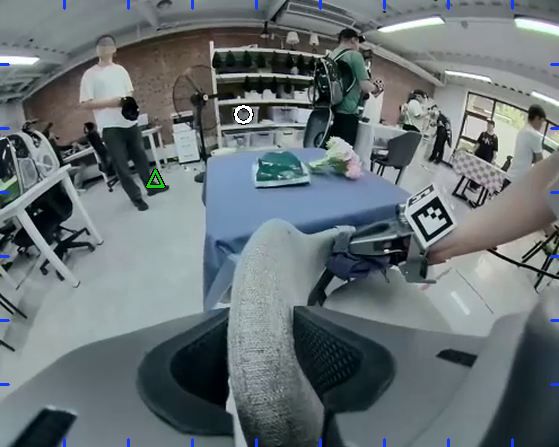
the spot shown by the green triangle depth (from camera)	2.33 m.
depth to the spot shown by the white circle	2.59 m.
